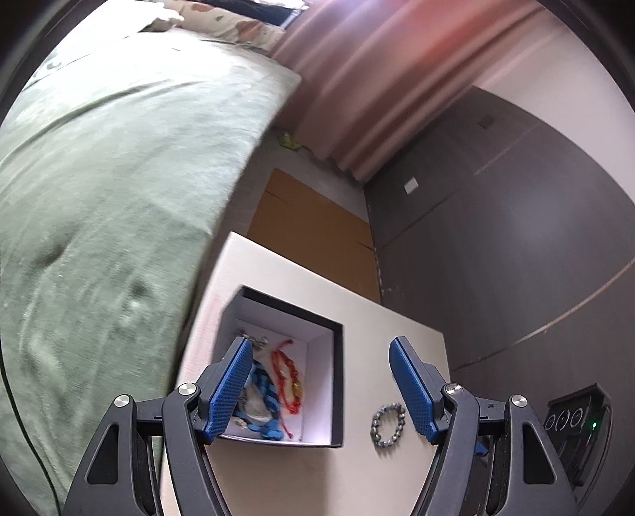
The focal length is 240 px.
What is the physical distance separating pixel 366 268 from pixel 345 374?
3.182 ft

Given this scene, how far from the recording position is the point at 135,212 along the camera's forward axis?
0.662 feet

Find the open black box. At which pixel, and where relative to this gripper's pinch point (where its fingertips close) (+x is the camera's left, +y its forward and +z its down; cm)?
[337,381], offset (-1.6, 6.5, 5.5)

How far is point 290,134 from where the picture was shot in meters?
1.365

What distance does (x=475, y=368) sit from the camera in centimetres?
62.2

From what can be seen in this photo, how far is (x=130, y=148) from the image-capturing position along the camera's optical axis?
0.739 ft

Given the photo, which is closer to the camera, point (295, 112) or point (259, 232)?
point (259, 232)

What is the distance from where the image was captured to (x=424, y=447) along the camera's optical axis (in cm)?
27.6

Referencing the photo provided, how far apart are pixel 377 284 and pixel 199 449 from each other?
1.185 meters

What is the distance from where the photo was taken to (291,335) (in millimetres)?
241

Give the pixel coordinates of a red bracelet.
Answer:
(287, 376)

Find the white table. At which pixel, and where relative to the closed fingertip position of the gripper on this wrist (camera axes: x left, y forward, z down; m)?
[278,476], offset (0.037, 0.032, 0.145)

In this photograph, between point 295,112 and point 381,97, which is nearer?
point 381,97

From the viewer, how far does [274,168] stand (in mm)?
1188

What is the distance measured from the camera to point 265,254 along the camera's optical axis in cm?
28.7

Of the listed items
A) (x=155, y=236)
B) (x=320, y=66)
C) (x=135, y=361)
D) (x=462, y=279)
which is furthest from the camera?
(x=320, y=66)

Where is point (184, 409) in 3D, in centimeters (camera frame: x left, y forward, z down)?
(4.4, 6.2, 4.3)

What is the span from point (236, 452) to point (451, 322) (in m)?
0.822

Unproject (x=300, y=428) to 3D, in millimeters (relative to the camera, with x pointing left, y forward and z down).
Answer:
(19, 201, 145)

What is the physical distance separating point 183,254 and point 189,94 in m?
0.429

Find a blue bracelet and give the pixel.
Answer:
(264, 391)
